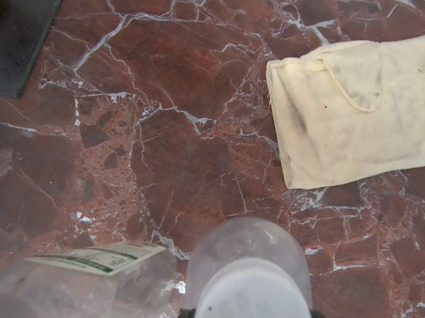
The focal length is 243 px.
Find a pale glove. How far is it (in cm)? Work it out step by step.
Pixel: (386, 106)
Edge pixels: (379, 42), (402, 168)
Apparent size = √((402 - 379)² + (168 - 42)²) = 128 px
Actual size ≈ 13.1 cm
Depth = focal length × actual size / apparent size = 243 × 13.1 / 128 = 24.9 cm
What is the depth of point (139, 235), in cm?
23.8
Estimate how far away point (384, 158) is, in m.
0.25
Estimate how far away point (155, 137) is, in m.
0.25
